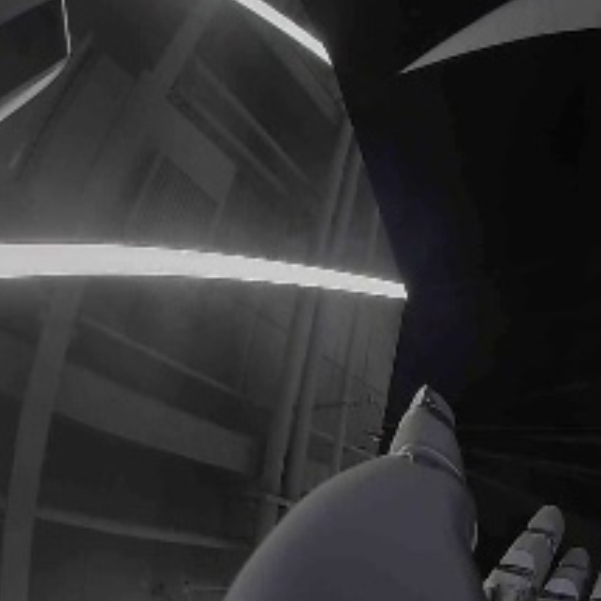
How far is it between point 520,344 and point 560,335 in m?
0.15

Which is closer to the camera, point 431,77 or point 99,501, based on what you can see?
point 431,77

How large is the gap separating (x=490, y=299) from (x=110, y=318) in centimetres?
200.6

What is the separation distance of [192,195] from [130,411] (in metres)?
1.10

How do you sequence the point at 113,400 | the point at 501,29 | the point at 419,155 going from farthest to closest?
1. the point at 113,400
2. the point at 419,155
3. the point at 501,29

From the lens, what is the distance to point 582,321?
41.27 inches

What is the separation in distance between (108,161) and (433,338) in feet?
5.91

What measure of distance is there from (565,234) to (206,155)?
216.5cm

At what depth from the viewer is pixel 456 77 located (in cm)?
110.5

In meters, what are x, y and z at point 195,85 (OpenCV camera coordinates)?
(-0.726, -1.122, 2.489)

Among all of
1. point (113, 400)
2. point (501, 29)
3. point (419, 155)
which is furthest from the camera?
point (113, 400)

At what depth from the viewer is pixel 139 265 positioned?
143.6 centimetres

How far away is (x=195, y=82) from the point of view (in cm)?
249.3

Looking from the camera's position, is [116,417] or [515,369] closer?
[515,369]

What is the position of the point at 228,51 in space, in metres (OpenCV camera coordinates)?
(-0.561, -1.385, 2.635)

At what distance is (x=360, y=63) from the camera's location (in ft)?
4.20

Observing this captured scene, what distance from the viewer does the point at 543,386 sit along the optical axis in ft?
3.56

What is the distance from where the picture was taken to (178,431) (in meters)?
2.24

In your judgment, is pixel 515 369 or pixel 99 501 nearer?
pixel 515 369

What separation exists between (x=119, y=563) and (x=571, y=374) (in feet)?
8.31

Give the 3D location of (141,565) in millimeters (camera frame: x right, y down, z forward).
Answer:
(-1092, 1237, 2163)

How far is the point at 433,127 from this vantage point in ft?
4.11

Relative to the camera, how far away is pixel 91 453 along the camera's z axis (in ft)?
6.67
